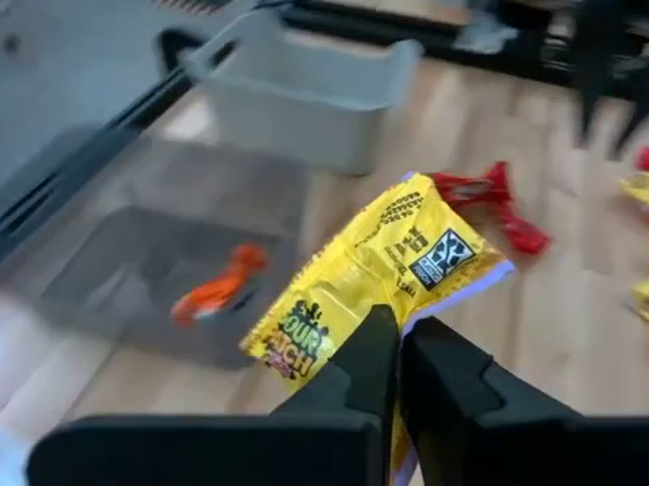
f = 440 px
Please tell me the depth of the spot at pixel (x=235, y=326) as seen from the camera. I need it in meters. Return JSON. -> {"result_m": 0.263}
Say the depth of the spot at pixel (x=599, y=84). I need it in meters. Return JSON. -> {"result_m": 0.241}
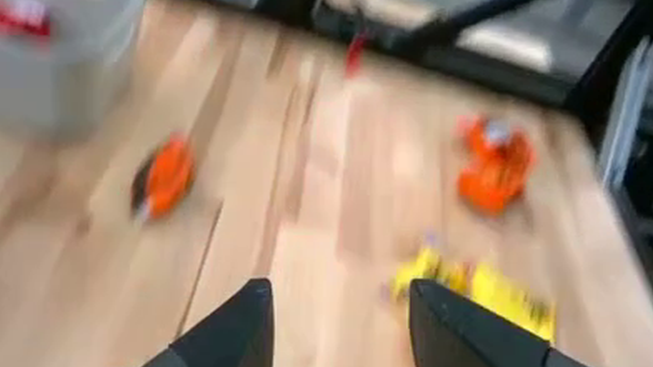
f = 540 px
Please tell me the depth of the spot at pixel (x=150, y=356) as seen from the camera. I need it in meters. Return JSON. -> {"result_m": 0.293}
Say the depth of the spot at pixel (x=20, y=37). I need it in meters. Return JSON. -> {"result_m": 0.435}
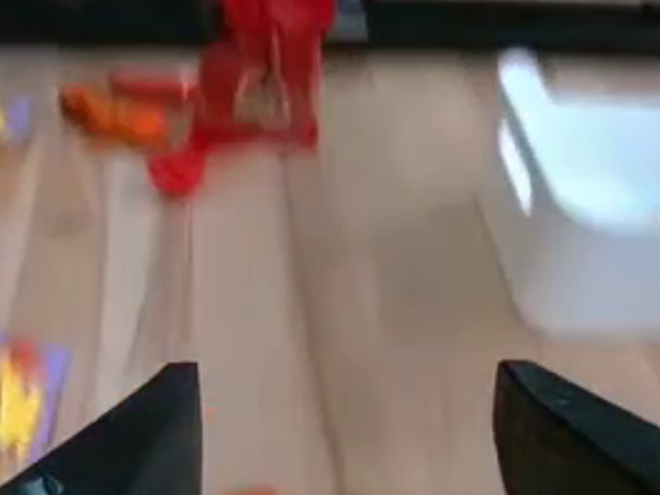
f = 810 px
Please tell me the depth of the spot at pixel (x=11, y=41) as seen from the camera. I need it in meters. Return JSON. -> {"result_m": 0.549}
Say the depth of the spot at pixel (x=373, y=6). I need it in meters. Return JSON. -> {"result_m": 0.607}
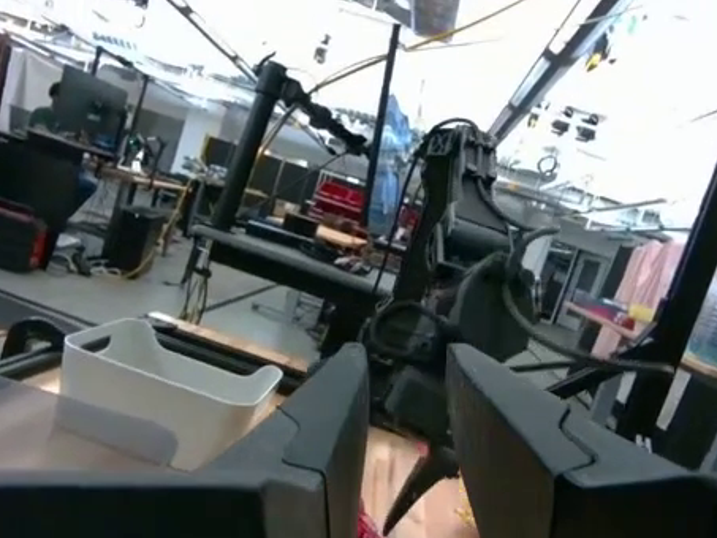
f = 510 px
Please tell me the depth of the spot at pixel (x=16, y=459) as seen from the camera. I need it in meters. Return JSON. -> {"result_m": 0.370}
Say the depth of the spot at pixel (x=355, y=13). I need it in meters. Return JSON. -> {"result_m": 4.214}
